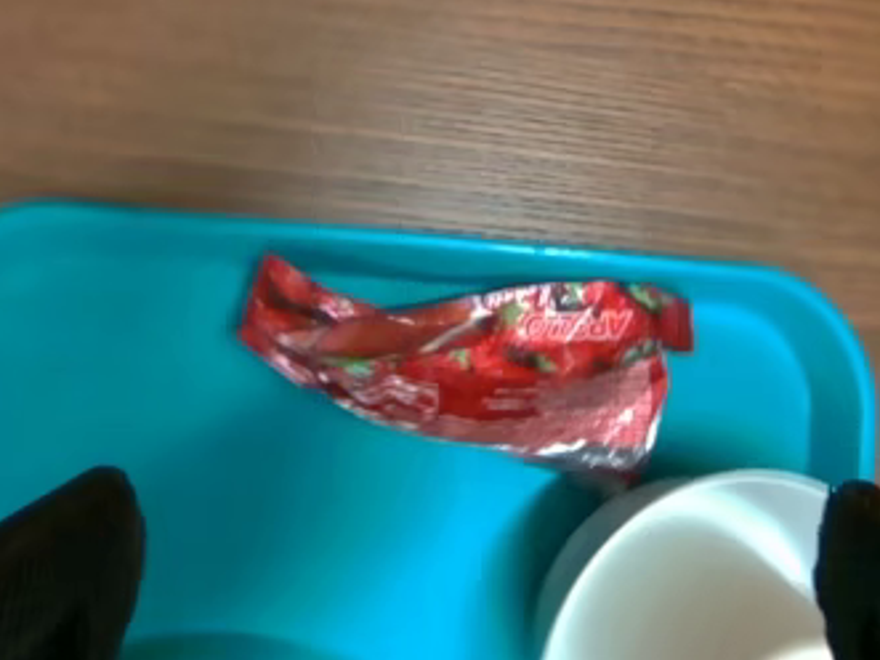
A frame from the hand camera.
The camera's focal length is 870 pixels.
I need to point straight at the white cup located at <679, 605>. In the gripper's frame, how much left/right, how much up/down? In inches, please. 2.0 inches right / 4.7 inches down
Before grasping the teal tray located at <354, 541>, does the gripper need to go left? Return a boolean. true
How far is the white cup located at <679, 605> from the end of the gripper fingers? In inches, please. 6.1 inches
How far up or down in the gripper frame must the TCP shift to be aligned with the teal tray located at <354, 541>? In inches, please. 5.3 inches down
